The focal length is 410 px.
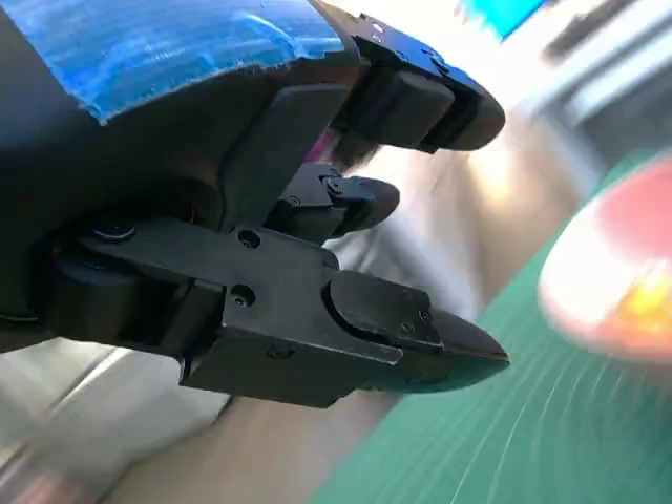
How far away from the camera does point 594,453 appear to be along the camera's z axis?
0.891 feet

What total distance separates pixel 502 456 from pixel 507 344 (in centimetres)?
12.7

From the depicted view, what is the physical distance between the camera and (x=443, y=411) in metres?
0.401

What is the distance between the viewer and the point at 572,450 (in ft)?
0.926

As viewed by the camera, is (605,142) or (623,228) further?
(605,142)

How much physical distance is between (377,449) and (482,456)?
0.126 metres

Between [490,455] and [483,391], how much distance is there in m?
0.071

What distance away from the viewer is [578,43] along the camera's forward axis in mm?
945

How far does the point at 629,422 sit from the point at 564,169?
1049mm

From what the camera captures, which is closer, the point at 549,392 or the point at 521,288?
the point at 549,392

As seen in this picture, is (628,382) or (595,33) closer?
(628,382)

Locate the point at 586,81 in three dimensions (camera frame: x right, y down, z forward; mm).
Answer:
(580, -399, 939)

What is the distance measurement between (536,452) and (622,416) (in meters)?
0.063

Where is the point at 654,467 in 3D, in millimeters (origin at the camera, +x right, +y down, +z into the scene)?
(190, 126, 243)

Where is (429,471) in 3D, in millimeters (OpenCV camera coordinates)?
(82, 187, 351)

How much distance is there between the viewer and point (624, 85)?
3.051ft

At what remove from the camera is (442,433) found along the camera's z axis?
379 millimetres

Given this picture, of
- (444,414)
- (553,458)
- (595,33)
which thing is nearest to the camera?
(553,458)

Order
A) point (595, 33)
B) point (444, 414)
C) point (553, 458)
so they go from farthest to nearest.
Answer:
point (595, 33)
point (444, 414)
point (553, 458)

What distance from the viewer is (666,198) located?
1.043ft

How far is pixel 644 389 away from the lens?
0.930ft

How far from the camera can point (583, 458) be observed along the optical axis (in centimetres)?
27.4

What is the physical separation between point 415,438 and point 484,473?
92 millimetres
